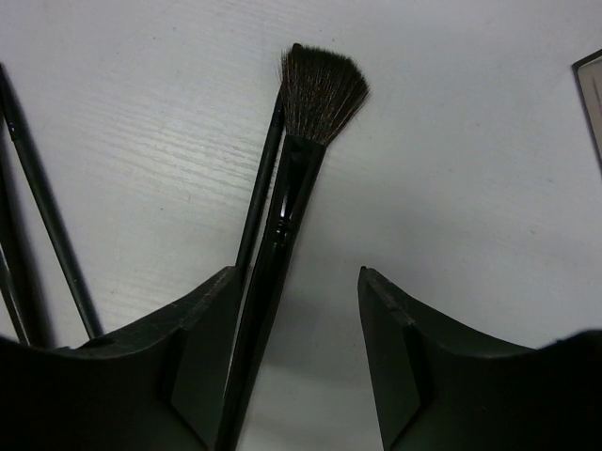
Quick one: depth of the thin black stick at (260, 183)?
A) 0.044 metres
B) 0.105 metres
C) 0.068 metres
D) 0.163 metres
Answer: D
how far apart the thin black stick at (260, 183) and the brush at (299, 170)
A) 0.019 metres
B) 0.033 metres
Answer: A
Answer this for the image: the spot at (207, 299) closer to the camera than the brush at (299, 170)?
A) Yes
B) No
Answer: A
How much deeper does the spot at (579, 144) sit in the image than the spot at (412, 372)?
A) 0.098 metres
B) 0.063 metres
C) 0.152 metres
Answer: A
